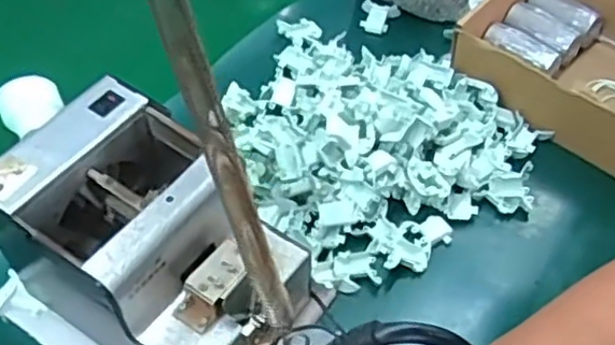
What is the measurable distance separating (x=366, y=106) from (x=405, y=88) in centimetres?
6.1

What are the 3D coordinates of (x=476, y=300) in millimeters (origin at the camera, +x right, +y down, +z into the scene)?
(142, 107, 589)

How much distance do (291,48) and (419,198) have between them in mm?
214

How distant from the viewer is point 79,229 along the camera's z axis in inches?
21.83

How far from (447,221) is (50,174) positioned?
32.0 centimetres

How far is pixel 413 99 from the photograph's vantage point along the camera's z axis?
2.170 feet

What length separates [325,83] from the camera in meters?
0.69

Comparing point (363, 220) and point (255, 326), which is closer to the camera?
point (255, 326)

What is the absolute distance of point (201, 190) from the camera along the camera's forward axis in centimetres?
47.4

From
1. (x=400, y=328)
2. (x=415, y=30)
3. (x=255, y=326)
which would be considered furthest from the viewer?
(x=415, y=30)

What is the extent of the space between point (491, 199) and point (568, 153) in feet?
0.35

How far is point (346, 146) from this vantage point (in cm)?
62.2

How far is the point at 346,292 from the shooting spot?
588 mm

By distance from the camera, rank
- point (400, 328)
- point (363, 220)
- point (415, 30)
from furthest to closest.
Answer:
point (415, 30)
point (363, 220)
point (400, 328)

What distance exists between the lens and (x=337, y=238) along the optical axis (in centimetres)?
61.4

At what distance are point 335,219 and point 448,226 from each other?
99 mm

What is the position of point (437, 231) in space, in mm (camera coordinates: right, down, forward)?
(114, 51, 619)

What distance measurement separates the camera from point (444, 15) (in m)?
0.78

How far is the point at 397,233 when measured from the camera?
24.17 inches

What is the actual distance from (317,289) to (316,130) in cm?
15.2

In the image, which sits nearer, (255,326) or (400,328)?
(400,328)

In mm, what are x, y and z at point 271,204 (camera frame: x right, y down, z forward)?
(-29, 28, 626)
